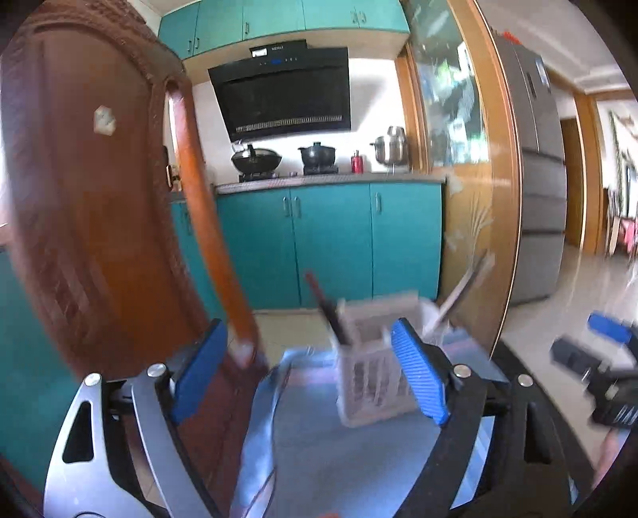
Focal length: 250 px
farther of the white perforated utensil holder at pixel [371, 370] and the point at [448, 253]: the point at [448, 253]
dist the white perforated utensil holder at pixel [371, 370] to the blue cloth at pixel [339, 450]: 12.1 cm
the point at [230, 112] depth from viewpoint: 138.0 cm
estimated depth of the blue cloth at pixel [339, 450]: 23.6 cm
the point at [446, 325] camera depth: 24.4 cm
